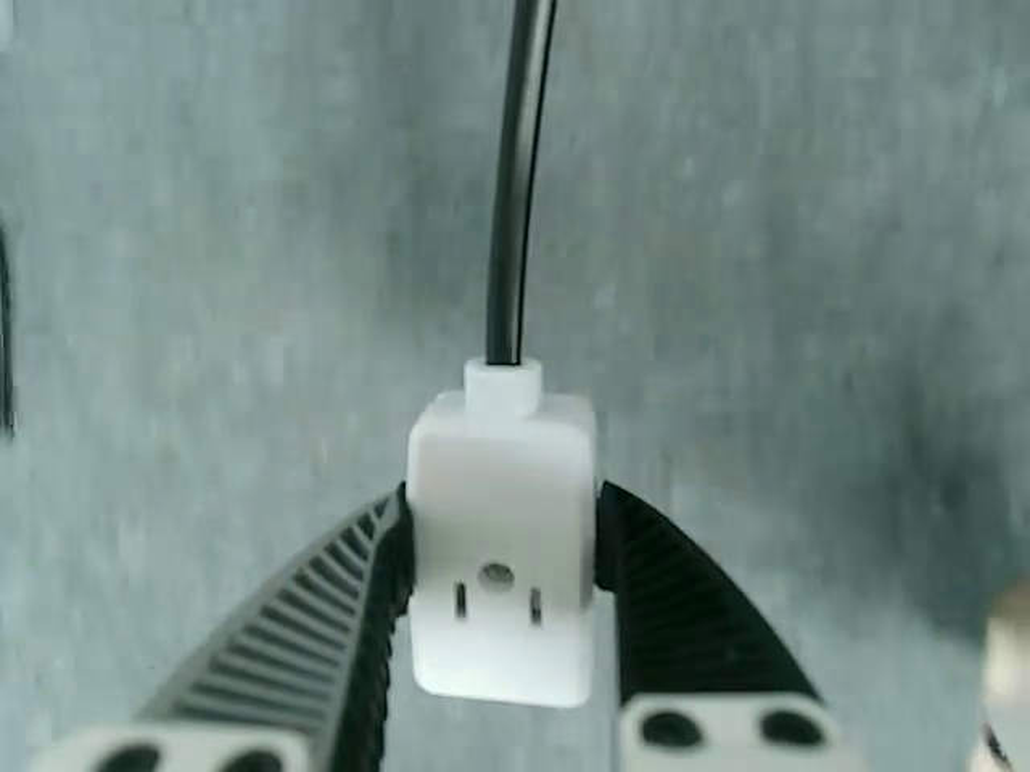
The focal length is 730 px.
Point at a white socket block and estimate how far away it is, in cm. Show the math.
Pixel: (502, 467)
Edge pixels: (501, 367), (501, 700)
Size in the image = 700 - 367 = 333 px
Physical size ~ 5.6 cm
Distance = focal length * physical size / size in the image = 730 * 5.6 / 333 = 12.3 cm
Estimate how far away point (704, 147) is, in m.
0.19
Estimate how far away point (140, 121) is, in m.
0.20
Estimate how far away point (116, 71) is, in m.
0.20
